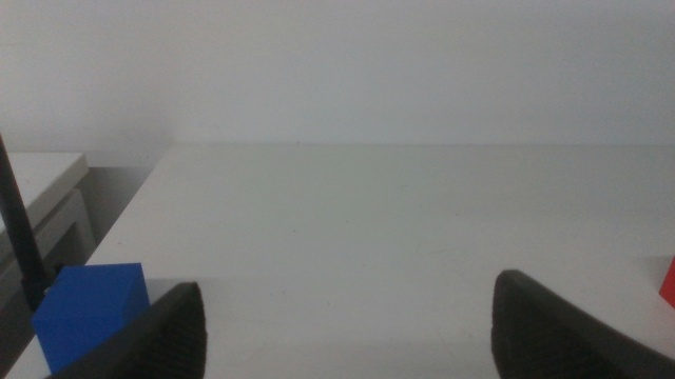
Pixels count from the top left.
Which is more close to camera, the point at (158,281) or the point at (551,110)?
a: the point at (551,110)
b: the point at (158,281)
Answer: b
Which is more close to camera, the point at (217,308) or the point at (562,174)?
a: the point at (562,174)
b: the point at (217,308)
Answer: b
Which is more close to camera, the point at (24,37) or the point at (141,302)?
a: the point at (24,37)
b: the point at (141,302)
Answer: b
Could you work out the distance between the point at (141,302) and the point at (551,110)?
a: 27.6 centimetres
b: 54.2 centimetres
Answer: b
how far away is the point at (49,312) from the camera in this shot
a: 19.4 centimetres
b: 12.8 centimetres
c: 29.3 centimetres
Answer: c
